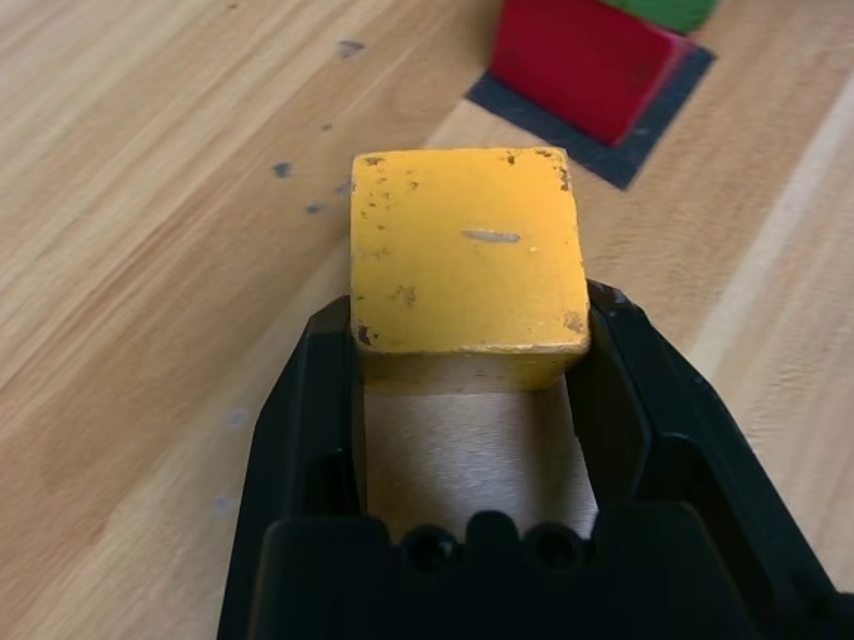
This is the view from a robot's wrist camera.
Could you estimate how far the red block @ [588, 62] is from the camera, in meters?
That's 0.137 meters.

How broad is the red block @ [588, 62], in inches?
roughly 1.6 inches

